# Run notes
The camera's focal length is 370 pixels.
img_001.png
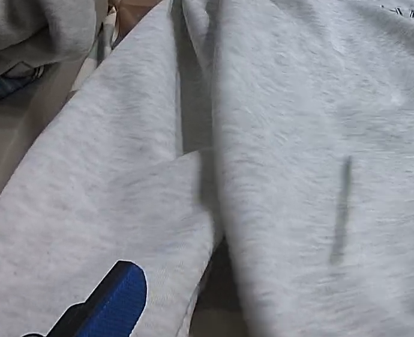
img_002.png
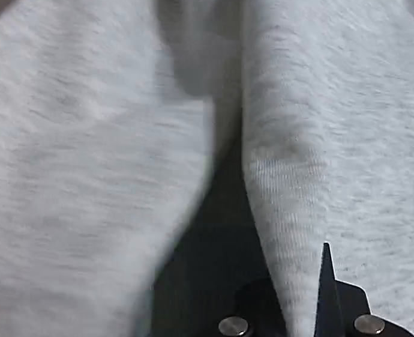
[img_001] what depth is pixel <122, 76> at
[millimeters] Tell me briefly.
244 mm.
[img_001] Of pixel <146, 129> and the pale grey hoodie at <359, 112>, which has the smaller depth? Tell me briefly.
Pixel <146, 129>, I think.
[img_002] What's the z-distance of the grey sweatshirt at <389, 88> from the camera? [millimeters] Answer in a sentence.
It's 169 mm away.
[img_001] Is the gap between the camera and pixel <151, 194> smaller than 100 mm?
no
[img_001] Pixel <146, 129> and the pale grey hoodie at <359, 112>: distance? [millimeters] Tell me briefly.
Around 155 mm.
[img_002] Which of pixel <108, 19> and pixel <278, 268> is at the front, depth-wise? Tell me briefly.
Pixel <278, 268>.
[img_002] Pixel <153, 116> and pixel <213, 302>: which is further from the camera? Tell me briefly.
Farther: pixel <153, 116>
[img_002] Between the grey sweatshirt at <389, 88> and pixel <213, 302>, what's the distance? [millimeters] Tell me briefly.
About 136 mm, straight-line.
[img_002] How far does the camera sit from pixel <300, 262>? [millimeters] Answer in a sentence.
It's roughly 89 mm from the lens.
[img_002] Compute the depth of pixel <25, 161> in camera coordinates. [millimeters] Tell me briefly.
121 mm or so.
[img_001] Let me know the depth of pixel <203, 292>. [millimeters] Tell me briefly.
Estimated at 161 mm.
